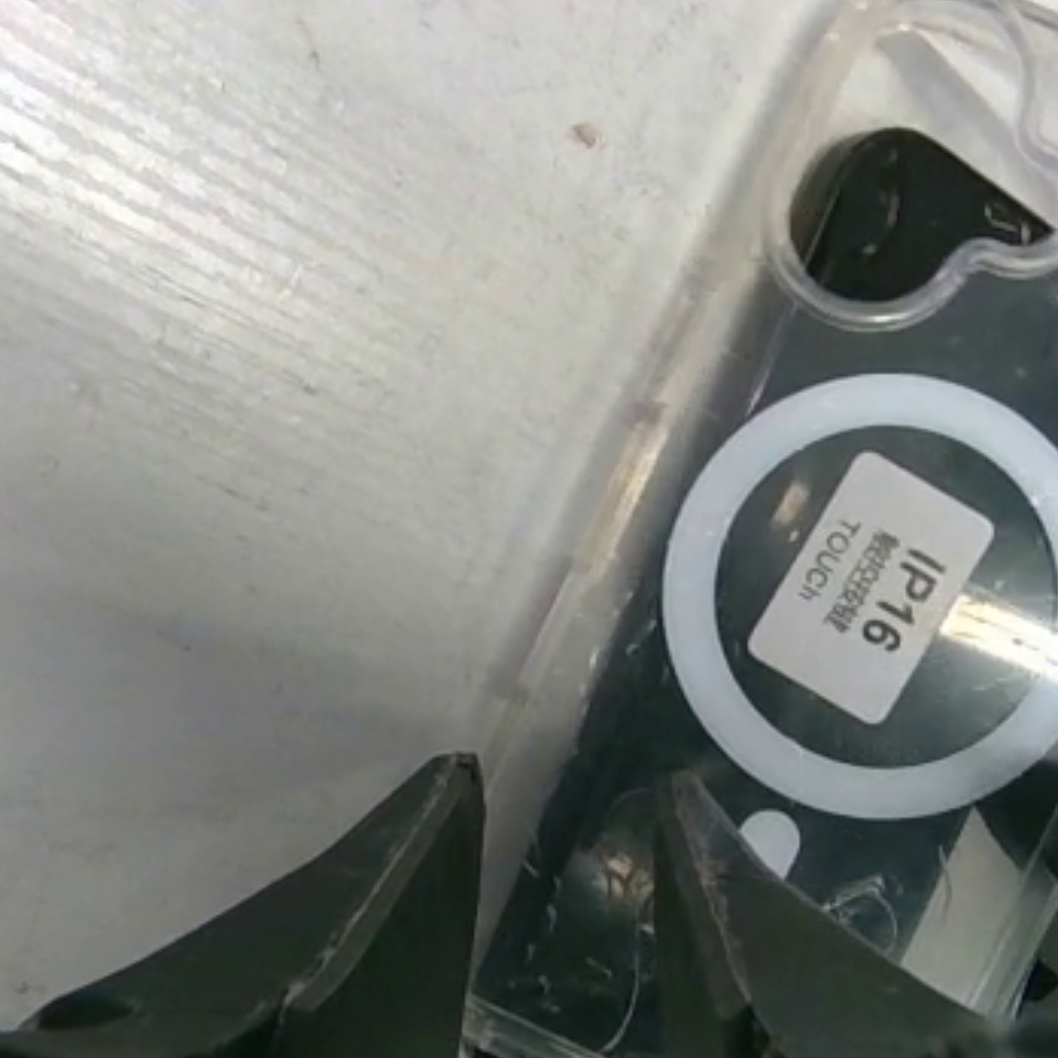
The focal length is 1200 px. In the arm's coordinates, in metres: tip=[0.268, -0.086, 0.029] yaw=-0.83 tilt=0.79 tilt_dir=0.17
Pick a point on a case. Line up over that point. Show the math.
Case: at (968, 405)
Where the gripper would land: (507, 754)
Error right in the picture ≈ 0.062 m
Error up in the picture ≈ 0.047 m
Picture right, in the arm's axes = (cos(yaw), sin(yaw)) = (cos(-0.83), sin(-0.83)) = (0.675, -0.738)
Picture up, in the arm's axes = (-sin(yaw), cos(yaw)) = (0.738, 0.675)
Move = error right × picture right + error up × picture up = 0.062 × (0.675, -0.738) + 0.047 × (0.738, 0.675) = (0.077, -0.014) m
Goal = tip + move = (0.268, -0.086) + (0.077, -0.014) = (0.345, -0.100) m
Distance to move = √(0.077² + (-0.014)²) = 0.078 m
Lined up before the move (within 0.02 m)? 0.078 ≥ 0.02, so no
